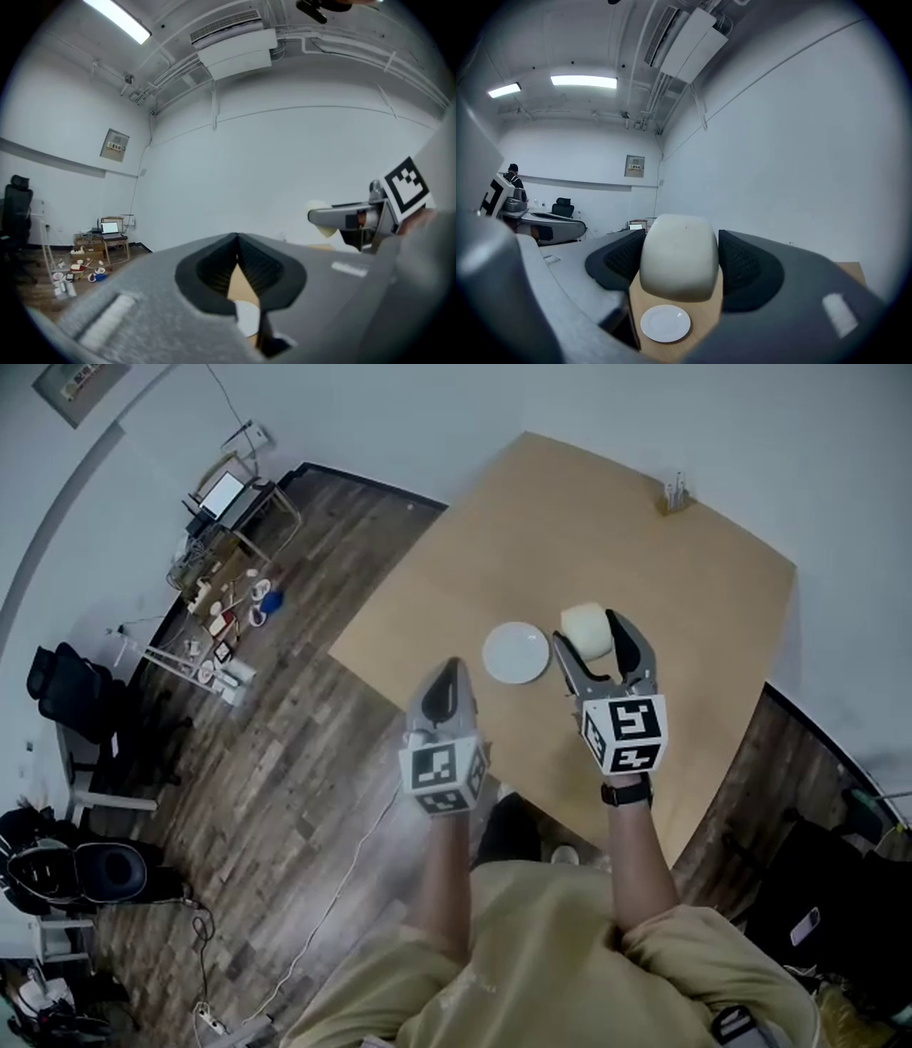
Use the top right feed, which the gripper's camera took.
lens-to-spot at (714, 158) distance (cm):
104
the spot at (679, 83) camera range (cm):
149
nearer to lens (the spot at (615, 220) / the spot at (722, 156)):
spot at (722, 156)
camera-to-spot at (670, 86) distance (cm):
150
